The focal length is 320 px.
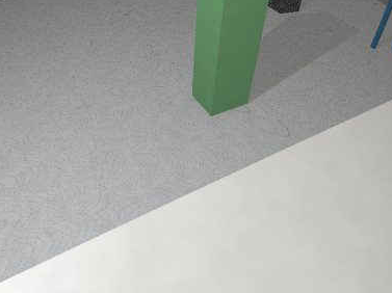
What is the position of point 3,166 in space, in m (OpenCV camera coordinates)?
(-1.068, 0.074, 1.550)

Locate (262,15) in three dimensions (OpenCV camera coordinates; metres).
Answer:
(0.324, -0.660, 1.487)

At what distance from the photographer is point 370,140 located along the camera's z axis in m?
0.49

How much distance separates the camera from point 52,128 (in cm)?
174.4

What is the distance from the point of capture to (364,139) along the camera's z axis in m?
0.49

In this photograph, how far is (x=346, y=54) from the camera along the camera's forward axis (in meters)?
2.52

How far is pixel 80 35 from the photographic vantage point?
2490 millimetres

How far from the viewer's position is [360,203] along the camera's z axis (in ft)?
1.31

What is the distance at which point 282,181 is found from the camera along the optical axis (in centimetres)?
41.9

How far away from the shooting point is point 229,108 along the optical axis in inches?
73.89

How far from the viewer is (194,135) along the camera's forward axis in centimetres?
173.5

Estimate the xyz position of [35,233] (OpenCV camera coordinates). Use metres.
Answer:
(-0.740, 0.377, 1.296)
